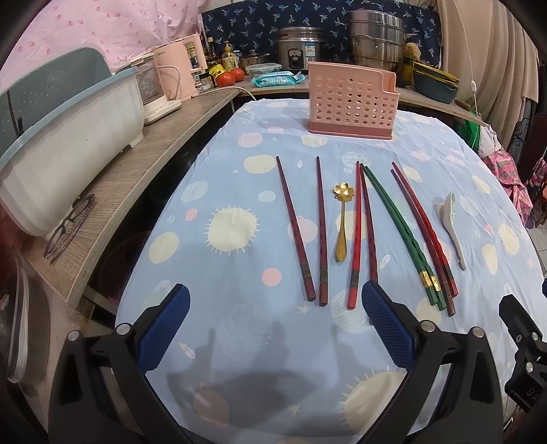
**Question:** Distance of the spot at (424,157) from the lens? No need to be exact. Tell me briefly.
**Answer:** In camera coordinates, the spot at (424,157) has a depth of 32cm.

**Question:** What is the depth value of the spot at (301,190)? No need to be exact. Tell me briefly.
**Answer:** From the lens, the spot at (301,190) is about 28cm away.

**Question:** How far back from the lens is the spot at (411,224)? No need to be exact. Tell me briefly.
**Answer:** The distance from the camera to the spot at (411,224) is 22cm.

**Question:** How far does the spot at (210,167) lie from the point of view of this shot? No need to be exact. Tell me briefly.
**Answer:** The z-distance from the camera to the spot at (210,167) is 34cm.

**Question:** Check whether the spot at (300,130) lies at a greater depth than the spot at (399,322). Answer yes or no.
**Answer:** yes

